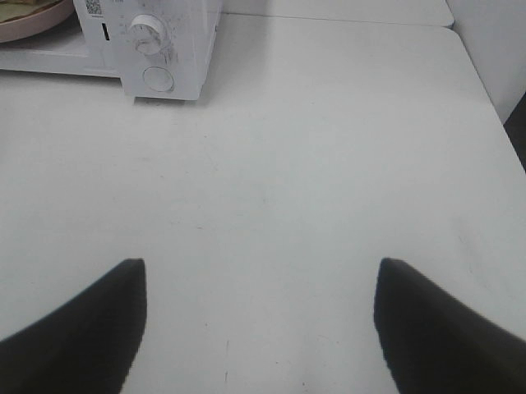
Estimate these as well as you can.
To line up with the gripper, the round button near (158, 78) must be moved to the right in this image.
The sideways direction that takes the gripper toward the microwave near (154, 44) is left.
